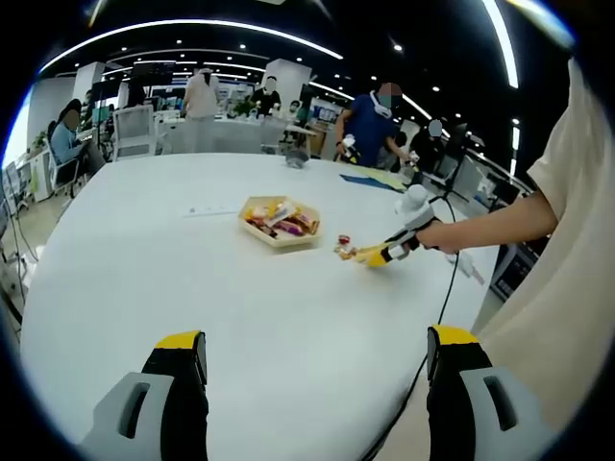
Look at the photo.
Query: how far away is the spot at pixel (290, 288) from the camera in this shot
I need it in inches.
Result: 13.7 inches
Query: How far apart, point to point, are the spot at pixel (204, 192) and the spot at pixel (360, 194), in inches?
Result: 25.6 inches
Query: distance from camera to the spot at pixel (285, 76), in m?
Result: 4.403 meters
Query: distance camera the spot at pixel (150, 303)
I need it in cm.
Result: 22.7 centimeters
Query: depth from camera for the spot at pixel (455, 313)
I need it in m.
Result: 0.390 meters
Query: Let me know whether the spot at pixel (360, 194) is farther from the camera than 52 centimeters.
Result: yes
